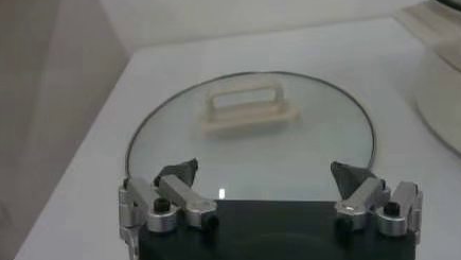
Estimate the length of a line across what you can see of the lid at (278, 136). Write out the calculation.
True size ≈ 27.9 cm
Endpoints: (135, 136), (374, 136)
Size in the image = 374 − 135 = 239 px
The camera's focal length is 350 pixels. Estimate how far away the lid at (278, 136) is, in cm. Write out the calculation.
Depth = focal length × true size ÷ size in the image = 350 × 27.9 ÷ 239 = 40.9 cm
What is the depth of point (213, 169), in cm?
36.5
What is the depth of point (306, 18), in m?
0.66
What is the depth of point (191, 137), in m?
0.41
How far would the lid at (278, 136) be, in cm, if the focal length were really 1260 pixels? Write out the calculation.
Depth = focal length × true size ÷ size in the image = 1260 × 27.9 ÷ 239 = 147.1 cm
